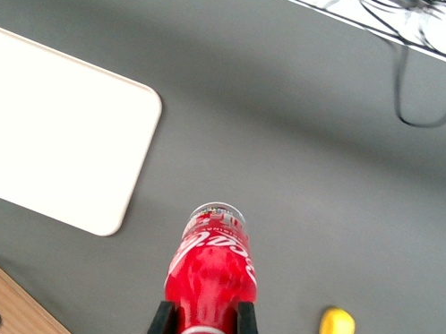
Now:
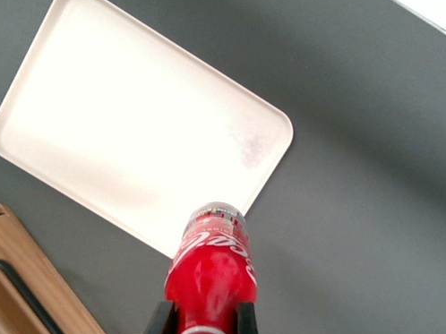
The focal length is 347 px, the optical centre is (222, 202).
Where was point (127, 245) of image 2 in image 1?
[45, 226]
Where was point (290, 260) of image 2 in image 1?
[185, 213]
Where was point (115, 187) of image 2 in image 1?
[24, 177]
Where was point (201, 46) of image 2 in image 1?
[69, 44]
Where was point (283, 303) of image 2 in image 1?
hidden
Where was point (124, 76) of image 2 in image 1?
[11, 82]
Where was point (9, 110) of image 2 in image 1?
out of view
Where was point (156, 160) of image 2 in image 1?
[53, 148]
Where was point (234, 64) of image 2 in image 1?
[100, 54]
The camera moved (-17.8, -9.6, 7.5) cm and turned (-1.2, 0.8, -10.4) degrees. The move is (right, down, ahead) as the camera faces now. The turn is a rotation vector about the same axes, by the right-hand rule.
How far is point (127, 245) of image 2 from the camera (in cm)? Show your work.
Match in image 1: (45, 226)
Lens distortion: small
Corrected for the turn = (45, 226) rotated by (1.2, -0.8, 10.4) degrees = (38, 186)
Parallax in x = 38 − 127 = -89 px
Pixels from centre = 38 − 222 = -184 px
Depth = (focal length × move right − pixels from centre × move ahead) ÷ parallax = (347 × (-17.8) − (-184) × 7.5) ÷ (-89) = (-6176.6 − (-1380)) ÷ (-89) = -4796.6 ÷ (-89) = 53.9 cm
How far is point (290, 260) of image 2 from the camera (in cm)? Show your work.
Match in image 1: (185, 213)
Lens distortion: small
Corrected for the turn = (185, 213) rotated by (1.2, -0.8, 10.4) degrees = (179, 198)
Parallax in x = 179 − 290 = -111 px
Pixels from centre = 179 − 222 = -43 px
Depth = (focal length × move right − pixels from centre × move ahead) ÷ parallax = (347 × (-17.8) − (-43) × 7.5) ÷ (-111) = (-6176.6 − (-322.5)) ÷ (-111) = -5854.1 ÷ (-111) = 52.7 cm
